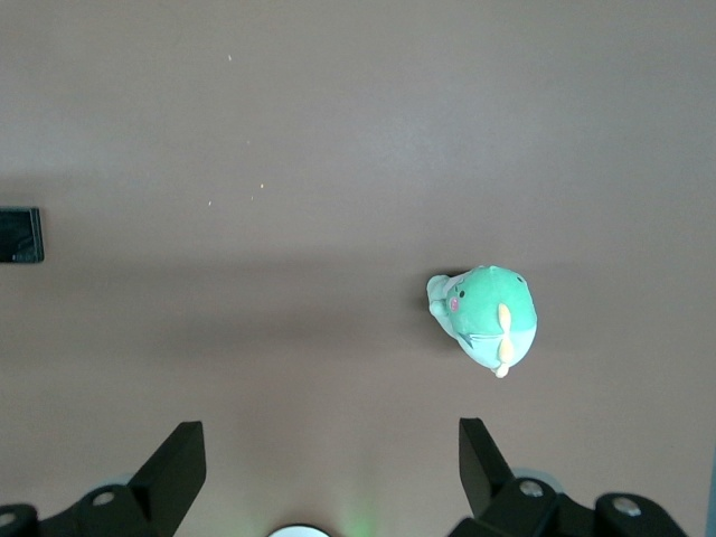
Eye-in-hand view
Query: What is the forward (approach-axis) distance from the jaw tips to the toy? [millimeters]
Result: Still 304 mm.
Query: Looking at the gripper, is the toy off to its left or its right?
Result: My answer: right.
